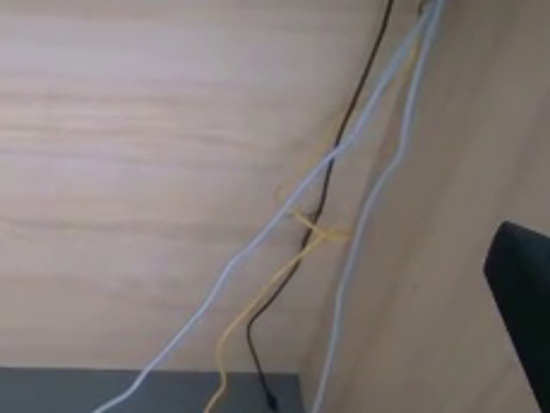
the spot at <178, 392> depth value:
1.246 m
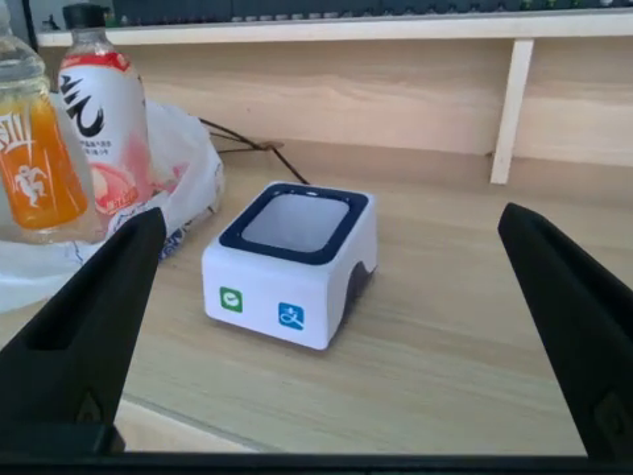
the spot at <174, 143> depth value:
0.507 m
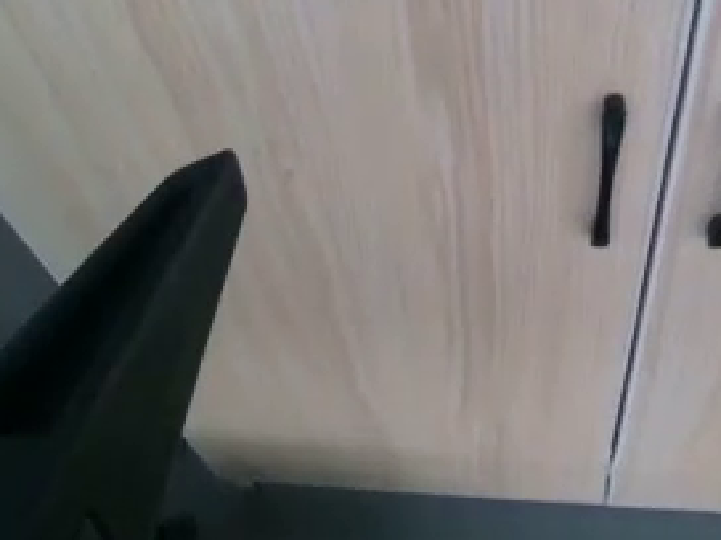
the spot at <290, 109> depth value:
0.530 m
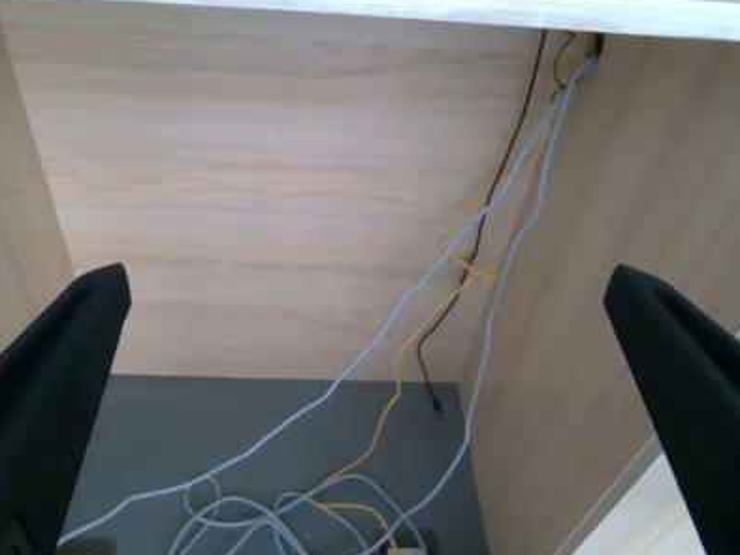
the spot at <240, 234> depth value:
1.031 m
